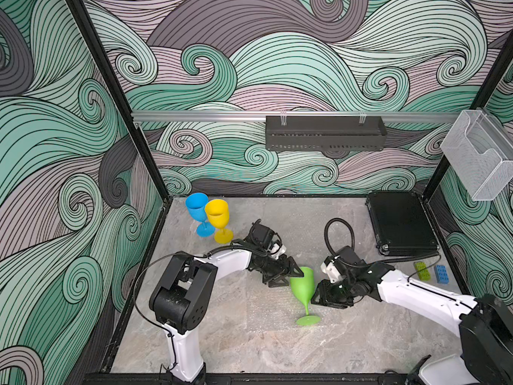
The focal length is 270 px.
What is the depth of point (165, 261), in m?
1.022
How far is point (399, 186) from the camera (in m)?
1.257
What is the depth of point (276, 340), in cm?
83.9
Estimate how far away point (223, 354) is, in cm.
81.8
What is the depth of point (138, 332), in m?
0.851
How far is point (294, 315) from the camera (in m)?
0.884
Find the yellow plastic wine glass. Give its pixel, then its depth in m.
(217, 210), 1.020 m
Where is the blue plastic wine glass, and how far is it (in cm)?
(196, 203), 99.2 cm
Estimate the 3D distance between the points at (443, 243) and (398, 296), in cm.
71.6
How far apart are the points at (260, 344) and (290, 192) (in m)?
0.671
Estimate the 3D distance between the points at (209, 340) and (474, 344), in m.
0.693
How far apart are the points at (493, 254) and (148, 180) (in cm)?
130.1
